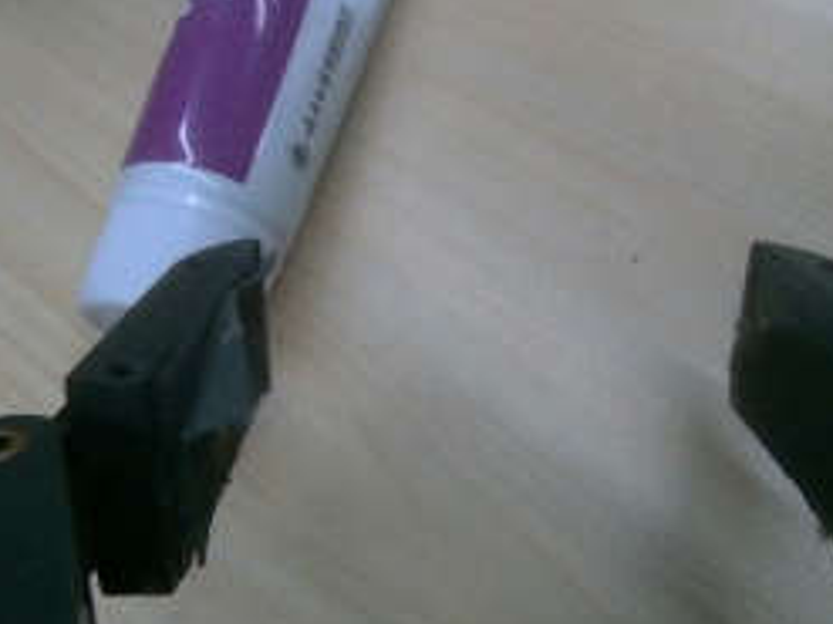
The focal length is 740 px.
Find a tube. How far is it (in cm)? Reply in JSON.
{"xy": [274, 35], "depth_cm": 12.9}
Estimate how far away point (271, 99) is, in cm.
12.3
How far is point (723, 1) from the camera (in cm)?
15.5
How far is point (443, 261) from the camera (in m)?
0.133
